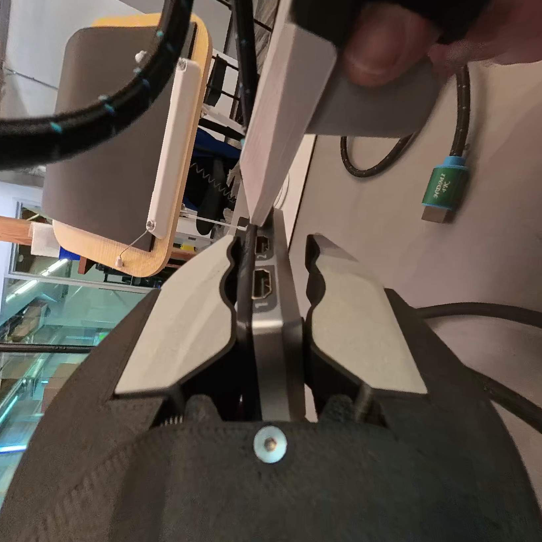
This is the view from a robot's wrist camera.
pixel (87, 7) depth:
133 in
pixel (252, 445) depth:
2 in
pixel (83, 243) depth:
16 in
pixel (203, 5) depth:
168 in
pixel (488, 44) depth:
3 in
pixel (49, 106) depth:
138 in
